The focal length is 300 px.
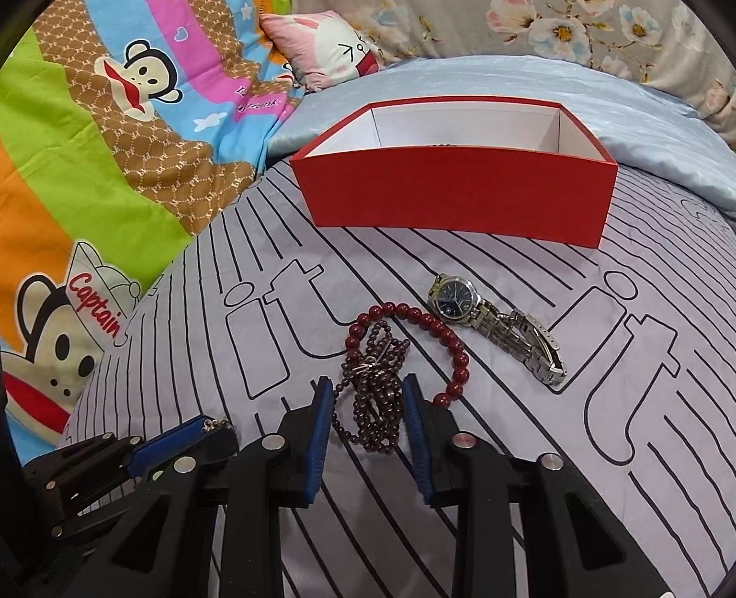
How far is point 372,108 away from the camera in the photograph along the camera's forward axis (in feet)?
1.028

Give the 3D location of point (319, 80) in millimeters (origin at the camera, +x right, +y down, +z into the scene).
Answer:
(-143, -661, 708)

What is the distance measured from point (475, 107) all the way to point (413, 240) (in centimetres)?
20.6

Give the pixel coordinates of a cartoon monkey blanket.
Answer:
(102, 158)

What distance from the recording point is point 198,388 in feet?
0.538

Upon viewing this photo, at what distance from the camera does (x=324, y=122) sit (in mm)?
389

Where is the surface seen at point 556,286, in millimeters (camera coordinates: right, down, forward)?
(112, -9, 151)

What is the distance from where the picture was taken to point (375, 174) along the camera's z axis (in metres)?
0.191

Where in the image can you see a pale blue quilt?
[605, 100]

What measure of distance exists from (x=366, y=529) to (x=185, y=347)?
0.176 m

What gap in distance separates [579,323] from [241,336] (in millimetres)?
207

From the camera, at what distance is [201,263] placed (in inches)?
10.33

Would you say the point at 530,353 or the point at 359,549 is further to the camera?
the point at 530,353

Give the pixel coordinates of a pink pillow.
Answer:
(331, 48)

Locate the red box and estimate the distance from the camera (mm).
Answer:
(457, 197), 183 mm

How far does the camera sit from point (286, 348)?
16.9 cm

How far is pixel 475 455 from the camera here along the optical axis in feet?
0.223

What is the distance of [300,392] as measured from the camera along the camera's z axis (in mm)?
148

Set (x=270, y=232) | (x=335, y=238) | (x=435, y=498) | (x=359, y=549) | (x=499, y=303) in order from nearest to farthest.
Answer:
(x=435, y=498) < (x=359, y=549) < (x=499, y=303) < (x=335, y=238) < (x=270, y=232)

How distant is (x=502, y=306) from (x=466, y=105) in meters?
0.256

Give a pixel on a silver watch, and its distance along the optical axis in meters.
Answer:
(499, 321), 0.137 meters

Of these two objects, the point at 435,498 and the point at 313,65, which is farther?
the point at 313,65

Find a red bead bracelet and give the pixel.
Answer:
(441, 335)
